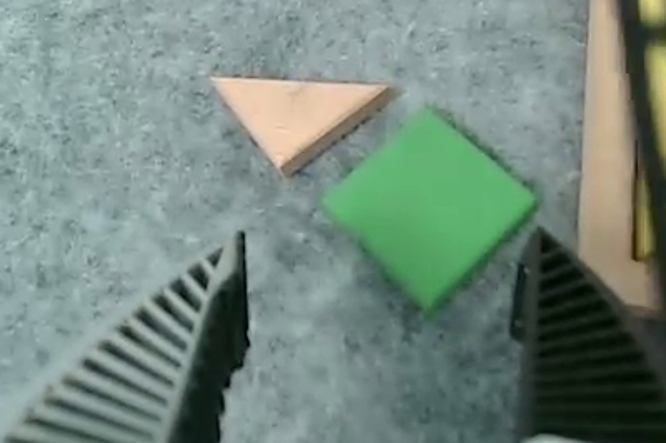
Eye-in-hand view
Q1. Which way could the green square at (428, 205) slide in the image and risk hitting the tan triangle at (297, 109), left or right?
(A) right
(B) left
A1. (B) left

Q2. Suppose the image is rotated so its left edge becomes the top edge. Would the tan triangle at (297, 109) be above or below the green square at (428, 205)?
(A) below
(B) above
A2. (B) above

